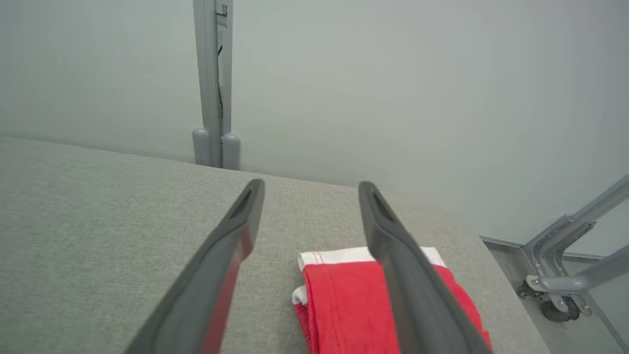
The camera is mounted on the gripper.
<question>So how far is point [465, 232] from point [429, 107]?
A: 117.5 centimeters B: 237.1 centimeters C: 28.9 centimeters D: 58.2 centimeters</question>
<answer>C</answer>
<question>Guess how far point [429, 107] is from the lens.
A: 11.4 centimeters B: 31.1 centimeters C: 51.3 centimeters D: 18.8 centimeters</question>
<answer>C</answer>
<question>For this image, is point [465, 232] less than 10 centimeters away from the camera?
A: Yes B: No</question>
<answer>B</answer>
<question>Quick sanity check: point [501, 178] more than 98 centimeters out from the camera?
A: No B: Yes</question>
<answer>A</answer>
